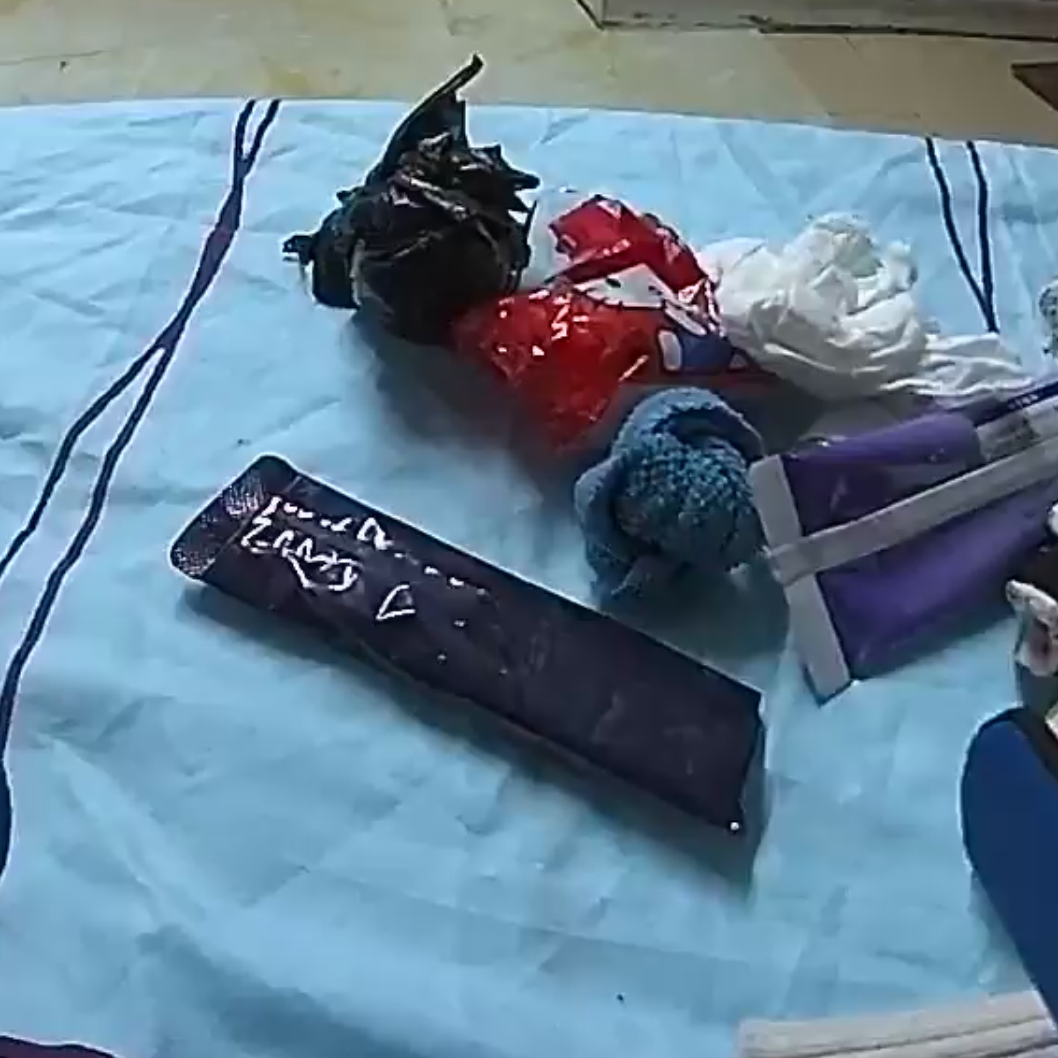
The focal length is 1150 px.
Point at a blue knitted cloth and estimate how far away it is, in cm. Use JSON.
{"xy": [660, 509], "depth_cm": 19.8}
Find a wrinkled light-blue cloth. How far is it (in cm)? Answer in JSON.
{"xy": [432, 982], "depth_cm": 15.6}
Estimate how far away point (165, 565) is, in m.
0.210
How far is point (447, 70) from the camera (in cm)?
186.7
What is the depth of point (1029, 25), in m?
2.144
